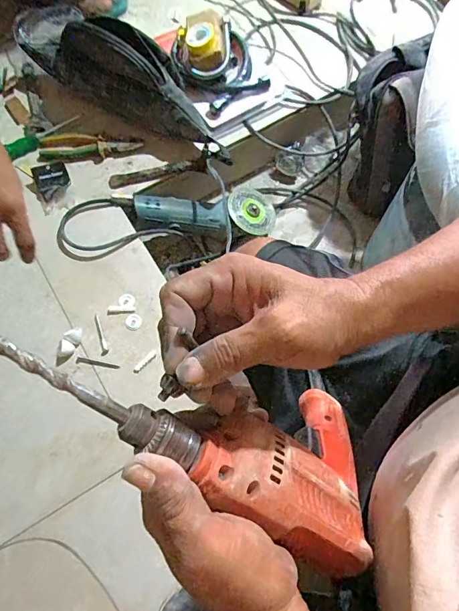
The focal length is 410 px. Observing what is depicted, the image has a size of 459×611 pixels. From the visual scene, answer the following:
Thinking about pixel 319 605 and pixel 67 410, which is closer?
pixel 319 605

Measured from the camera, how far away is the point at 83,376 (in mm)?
631

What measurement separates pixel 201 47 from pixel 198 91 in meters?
0.076

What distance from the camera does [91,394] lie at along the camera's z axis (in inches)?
9.14

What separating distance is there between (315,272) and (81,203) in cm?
45.8

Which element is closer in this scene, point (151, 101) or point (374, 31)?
point (151, 101)

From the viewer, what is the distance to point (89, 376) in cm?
63.2

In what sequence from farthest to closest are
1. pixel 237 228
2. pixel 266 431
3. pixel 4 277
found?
pixel 237 228 > pixel 4 277 > pixel 266 431

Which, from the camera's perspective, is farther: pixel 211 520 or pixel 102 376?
pixel 102 376

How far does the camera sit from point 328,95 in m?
0.815

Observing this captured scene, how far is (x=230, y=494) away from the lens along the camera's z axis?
245 mm

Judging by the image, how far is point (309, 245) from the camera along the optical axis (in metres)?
0.849

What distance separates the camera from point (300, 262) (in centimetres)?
51.4

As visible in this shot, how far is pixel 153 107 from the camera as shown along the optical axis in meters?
0.706

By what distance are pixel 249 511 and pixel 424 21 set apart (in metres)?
1.084

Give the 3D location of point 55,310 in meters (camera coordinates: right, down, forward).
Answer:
(-0.288, 0.008, 0.673)

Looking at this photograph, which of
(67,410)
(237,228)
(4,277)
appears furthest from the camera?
(237,228)

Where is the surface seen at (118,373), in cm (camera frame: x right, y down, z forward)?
(-17.4, 10.6, 63.5)

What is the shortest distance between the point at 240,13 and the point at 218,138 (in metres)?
0.348

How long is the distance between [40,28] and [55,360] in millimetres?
682

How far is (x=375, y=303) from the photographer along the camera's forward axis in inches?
10.27

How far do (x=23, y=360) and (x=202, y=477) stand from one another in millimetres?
122

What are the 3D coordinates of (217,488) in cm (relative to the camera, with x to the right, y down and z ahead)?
(-0.7, 11.0, 24.4)
